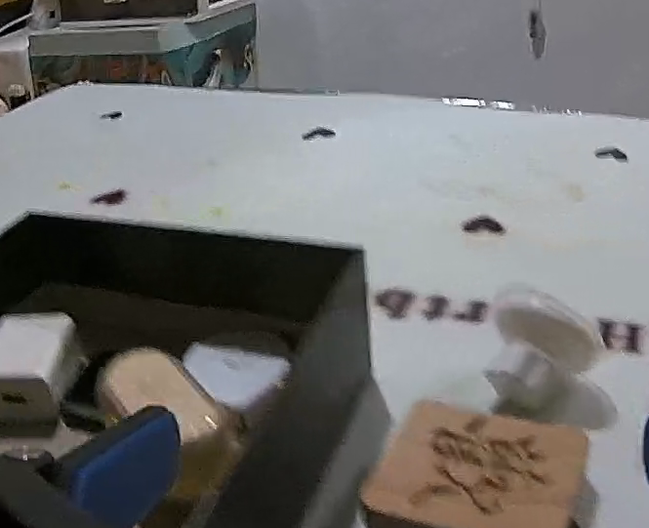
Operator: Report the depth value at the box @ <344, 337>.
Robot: That's 29.1 centimetres.
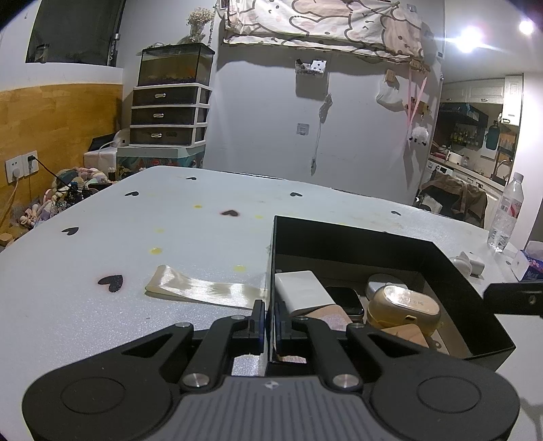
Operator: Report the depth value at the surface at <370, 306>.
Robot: That's 21.3 centimetres.
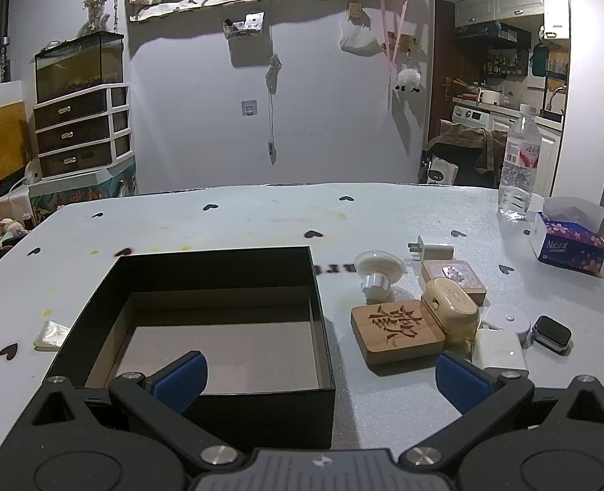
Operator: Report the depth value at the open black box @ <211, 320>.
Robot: That's 32.6 centimetres.
